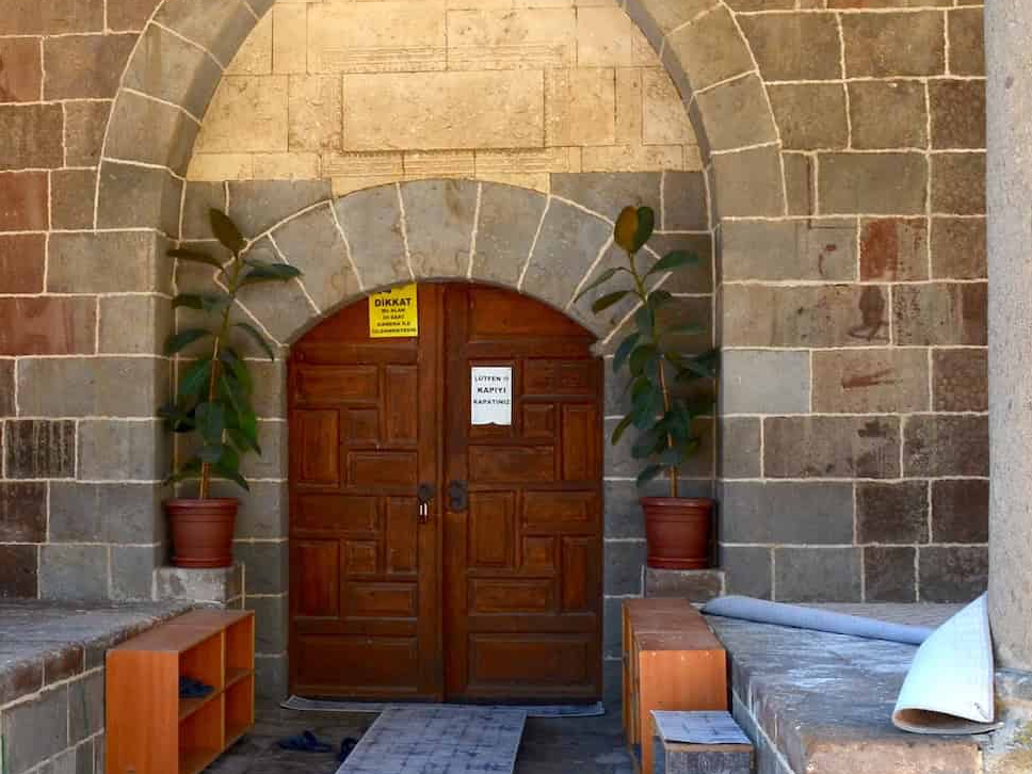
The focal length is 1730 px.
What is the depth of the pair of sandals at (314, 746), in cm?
662.9
